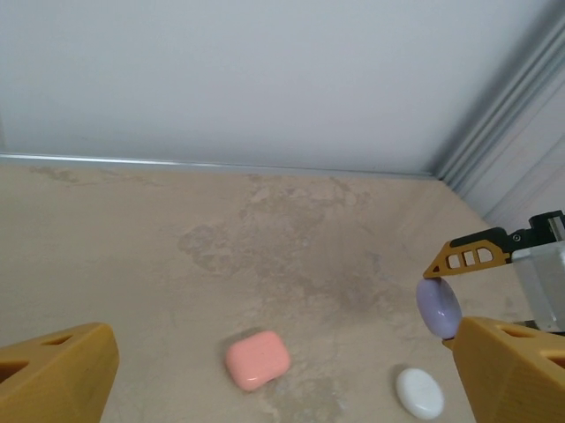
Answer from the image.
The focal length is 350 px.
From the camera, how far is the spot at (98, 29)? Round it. I'd say 17 inches.
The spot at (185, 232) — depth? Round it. 17 inches or so.
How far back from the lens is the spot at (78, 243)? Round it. That's 14 inches.
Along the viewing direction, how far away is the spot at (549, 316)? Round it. 7 inches, roughly.
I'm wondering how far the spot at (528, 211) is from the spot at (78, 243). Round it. I'd say 33 inches.
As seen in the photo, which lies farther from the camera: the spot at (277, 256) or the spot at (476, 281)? Looks like the spot at (476, 281).
